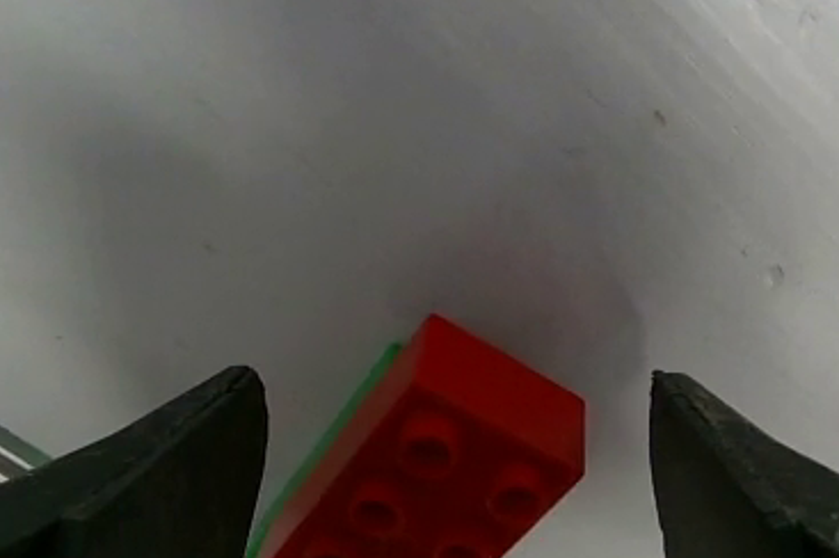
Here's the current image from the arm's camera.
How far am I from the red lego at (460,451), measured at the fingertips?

11 millimetres

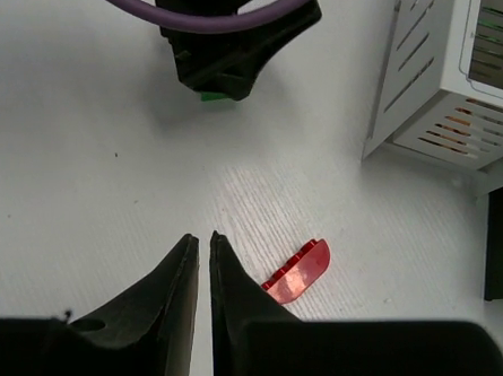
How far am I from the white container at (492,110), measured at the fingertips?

223 millimetres

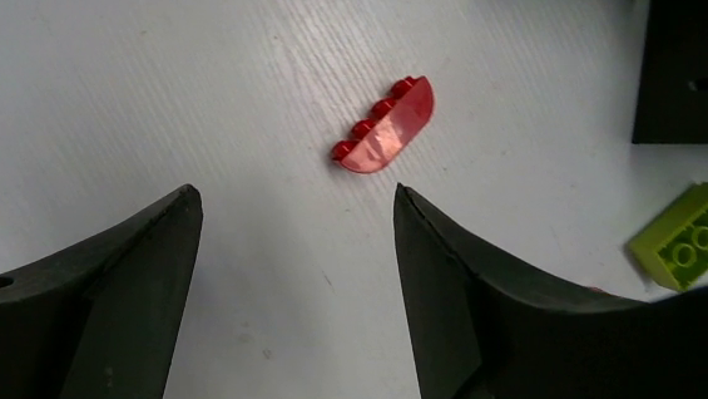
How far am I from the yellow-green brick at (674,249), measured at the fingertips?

255 millimetres

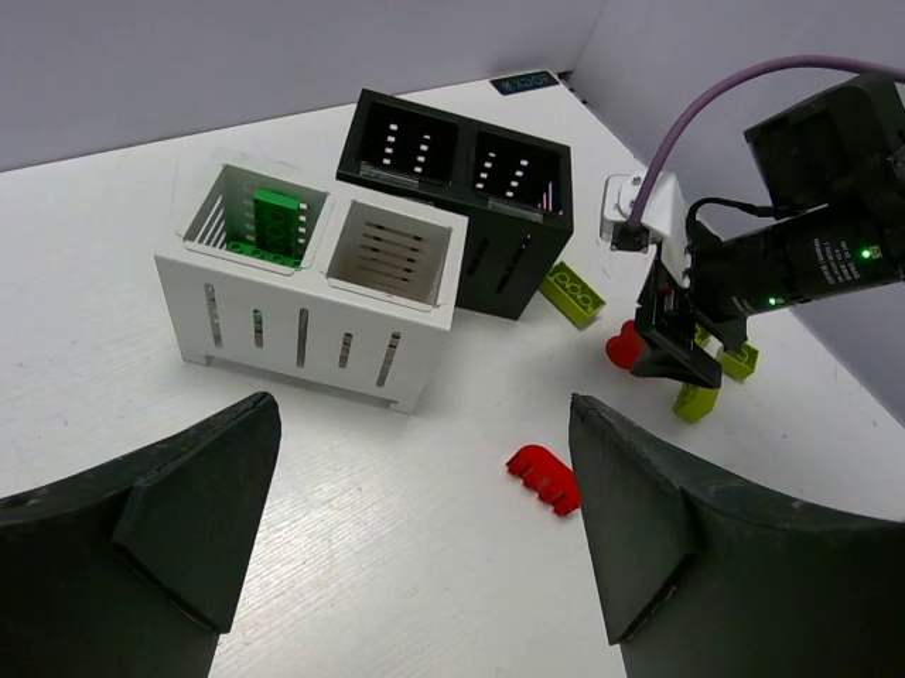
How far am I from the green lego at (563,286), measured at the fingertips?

434 millimetres

